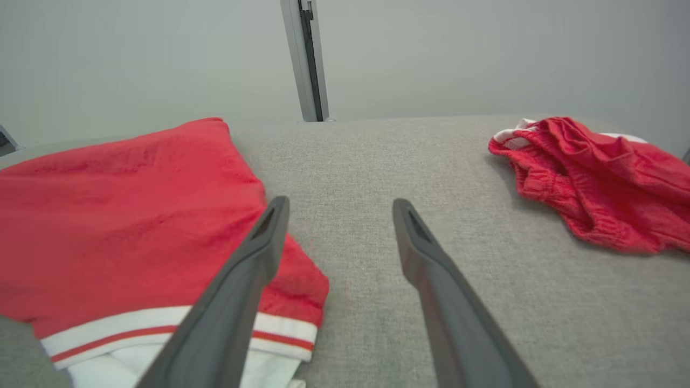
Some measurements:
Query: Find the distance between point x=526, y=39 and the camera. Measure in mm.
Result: Point x=526, y=39 sits about 546mm away.
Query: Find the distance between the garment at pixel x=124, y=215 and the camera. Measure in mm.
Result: The garment at pixel x=124, y=215 sits about 192mm away.
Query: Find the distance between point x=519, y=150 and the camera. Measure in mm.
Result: Point x=519, y=150 sits about 237mm away.
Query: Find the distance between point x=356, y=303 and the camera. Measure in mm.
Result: Point x=356, y=303 sits about 156mm away.
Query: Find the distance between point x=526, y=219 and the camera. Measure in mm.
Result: Point x=526, y=219 sits about 196mm away.
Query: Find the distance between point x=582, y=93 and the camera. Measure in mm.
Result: Point x=582, y=93 sits about 592mm away.
